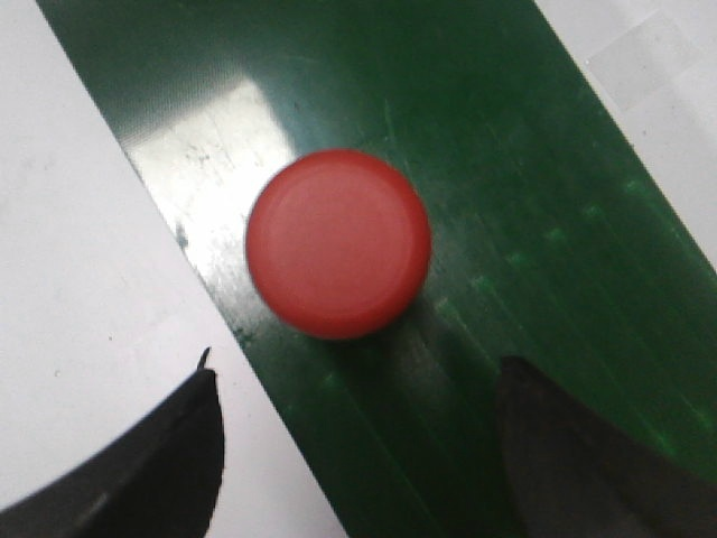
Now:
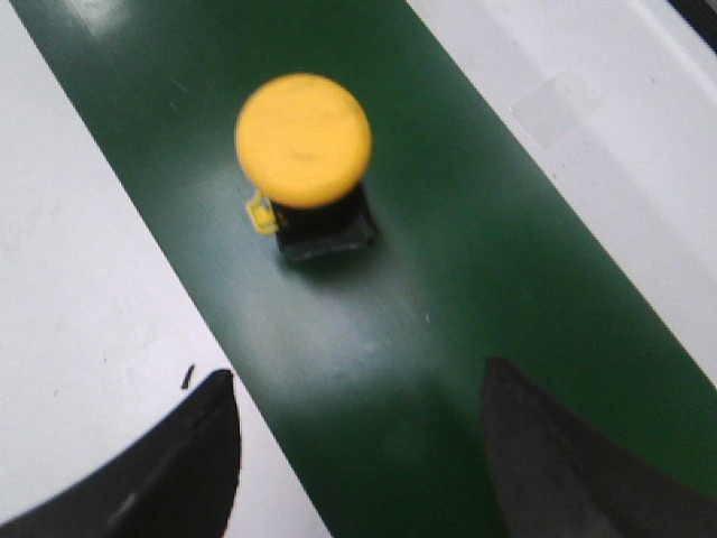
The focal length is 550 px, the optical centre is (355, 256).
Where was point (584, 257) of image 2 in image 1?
[681, 270]
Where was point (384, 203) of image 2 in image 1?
[442, 192]
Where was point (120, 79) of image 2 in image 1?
[119, 16]
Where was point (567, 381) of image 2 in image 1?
[647, 418]
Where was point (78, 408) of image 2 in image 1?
[83, 390]
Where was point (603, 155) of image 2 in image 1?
[691, 122]
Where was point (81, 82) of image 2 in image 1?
[71, 19]
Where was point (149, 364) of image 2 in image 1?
[159, 345]
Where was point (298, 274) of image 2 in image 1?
hidden
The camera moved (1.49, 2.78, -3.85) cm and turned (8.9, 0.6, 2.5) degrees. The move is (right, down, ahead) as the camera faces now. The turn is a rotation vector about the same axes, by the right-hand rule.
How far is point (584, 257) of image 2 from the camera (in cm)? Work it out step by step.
In image 1: (681, 270)
Lens distortion: small
Without the rotation = (681, 270) rotated by (-8.9, -0.6, -2.5) degrees = (680, 342)
Shift in x = 680 - 584 = 96 px
Pixels from centre = 680 - 355 = 325 px
Depth = (focal length · move right - pixels from centre · move ahead) / shift = (550 · 1.49 - 325 · (-3.85)) / 96 = (819.5 - (-1251.25)) / 96 = 2070.75 / 96 = 21.6 cm
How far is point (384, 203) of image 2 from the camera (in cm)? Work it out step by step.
In image 1: (442, 192)
Lens distortion: small
Without the rotation = (442, 192) rotated by (-8.9, -0.6, -2.5) degrees = (435, 274)
Shift in y = 274 - 203 = 71 px
Pixels from centre = 274 - 256 = 18 px
Depth = (focal length · move down - pixels from centre · move ahead) / shift = (550 · 2.78 - 18 · (-3.85)) / 71 = (1529 - (-69.3)) / 71 = 1598.3 / 71 = 22.5 cm
